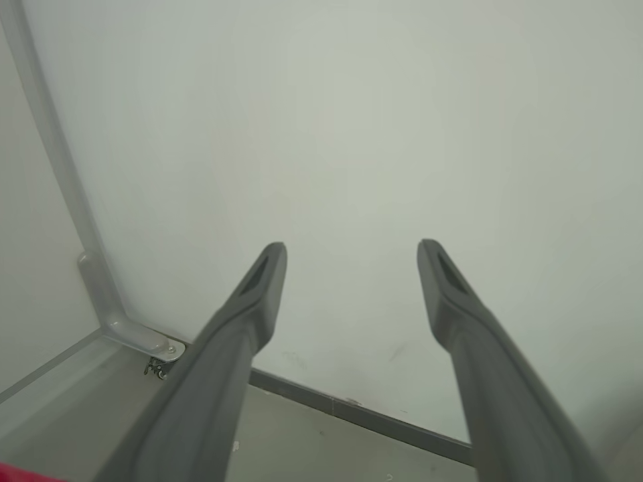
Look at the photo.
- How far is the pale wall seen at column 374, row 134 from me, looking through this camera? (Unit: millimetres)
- 343 mm or so.
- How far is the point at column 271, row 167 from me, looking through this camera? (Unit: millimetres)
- 420 mm or so.
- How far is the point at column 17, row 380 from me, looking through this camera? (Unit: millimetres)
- 577 mm or so.
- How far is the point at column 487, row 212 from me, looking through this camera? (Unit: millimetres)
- 328 mm or so.
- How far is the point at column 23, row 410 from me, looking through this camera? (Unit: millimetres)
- 599 mm or so.
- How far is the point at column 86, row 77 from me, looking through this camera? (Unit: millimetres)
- 490 mm or so.
